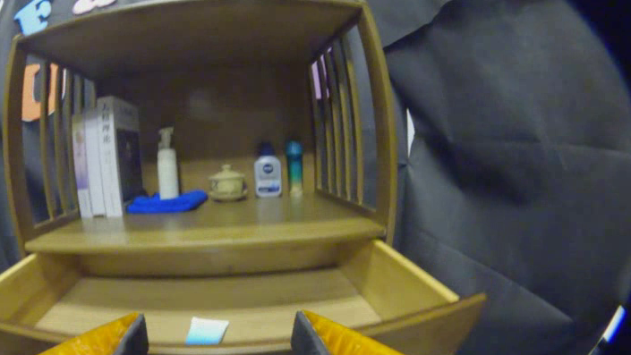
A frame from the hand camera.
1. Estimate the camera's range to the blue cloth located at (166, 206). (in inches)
19.5 in
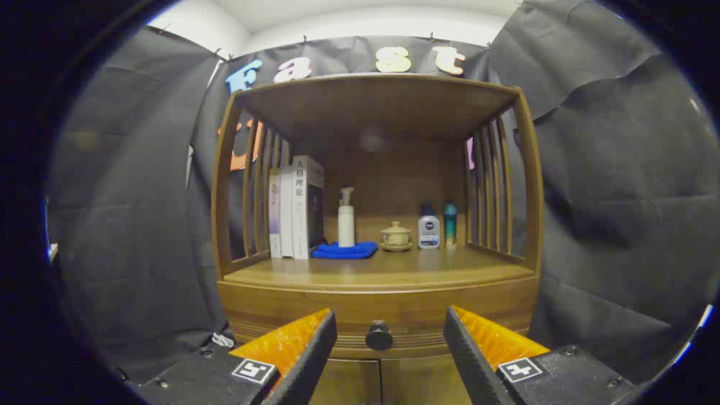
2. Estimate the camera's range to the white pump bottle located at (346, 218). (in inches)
24.7 in
